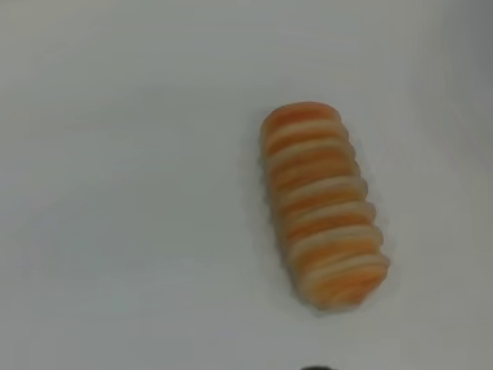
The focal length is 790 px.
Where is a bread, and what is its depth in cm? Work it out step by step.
Position in the image: (323, 201)
Opposite edges: (290, 105), (349, 305)
Size in the image = sqrt((349 - 290)**2 + (305 - 105)**2) = 209 px
Real size ~ 14.6 cm
Depth = focal length * real size / size in the image = 790 * 14.6 / 209 = 55.2 cm
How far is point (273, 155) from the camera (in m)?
0.535
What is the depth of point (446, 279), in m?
0.525
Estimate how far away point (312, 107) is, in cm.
54.1
